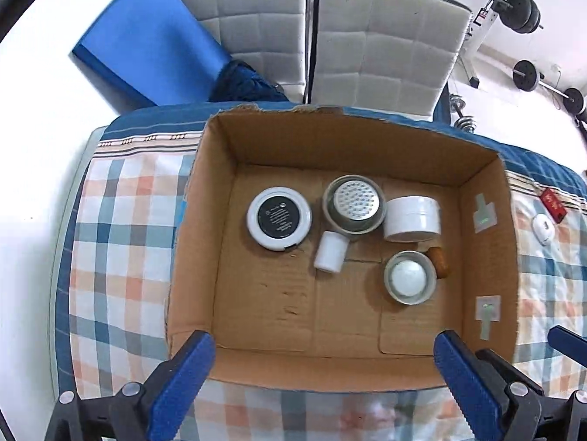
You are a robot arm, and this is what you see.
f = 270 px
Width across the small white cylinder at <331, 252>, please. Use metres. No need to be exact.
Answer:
0.03 metres.
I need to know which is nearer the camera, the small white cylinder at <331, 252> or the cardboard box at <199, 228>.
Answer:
The cardboard box.
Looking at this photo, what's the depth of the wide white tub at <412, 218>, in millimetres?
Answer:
274 millimetres.
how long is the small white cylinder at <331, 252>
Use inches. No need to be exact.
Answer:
2 inches.
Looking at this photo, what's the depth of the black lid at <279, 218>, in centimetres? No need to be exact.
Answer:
30 centimetres.
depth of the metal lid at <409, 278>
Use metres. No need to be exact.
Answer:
0.30 metres.
